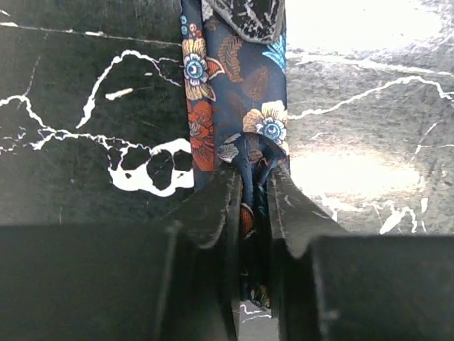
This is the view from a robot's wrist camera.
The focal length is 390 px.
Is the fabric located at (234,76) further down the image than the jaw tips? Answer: no
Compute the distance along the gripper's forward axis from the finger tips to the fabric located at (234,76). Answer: about 2.5 centimetres
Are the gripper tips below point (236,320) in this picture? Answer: no
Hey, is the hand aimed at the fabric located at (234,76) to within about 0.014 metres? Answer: no
